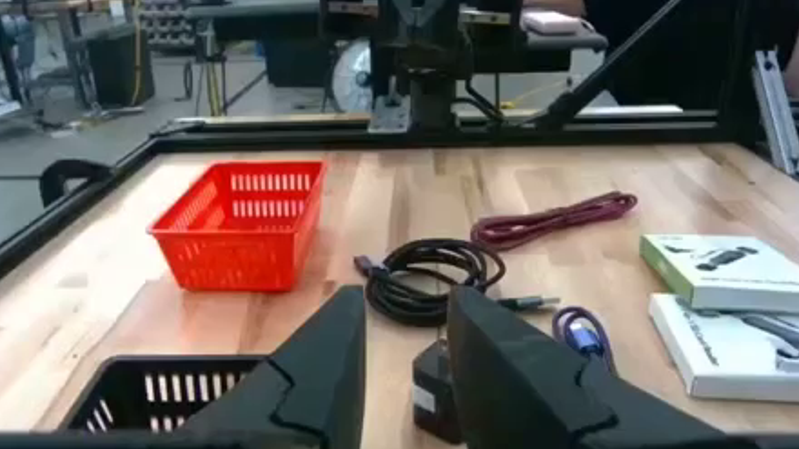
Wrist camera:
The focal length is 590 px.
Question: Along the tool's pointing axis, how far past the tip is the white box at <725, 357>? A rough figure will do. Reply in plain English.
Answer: Around 169 millimeters to go.

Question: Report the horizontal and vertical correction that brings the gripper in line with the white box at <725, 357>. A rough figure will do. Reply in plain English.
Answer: 187 millimeters right and 124 millimeters down in the gripper frame.

